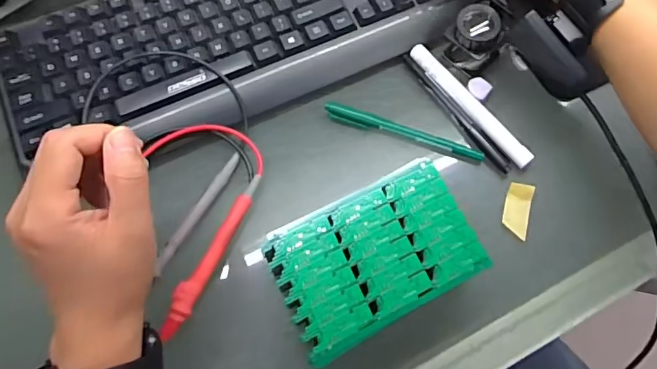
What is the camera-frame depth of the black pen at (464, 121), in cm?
43.7
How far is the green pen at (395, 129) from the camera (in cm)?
42.6
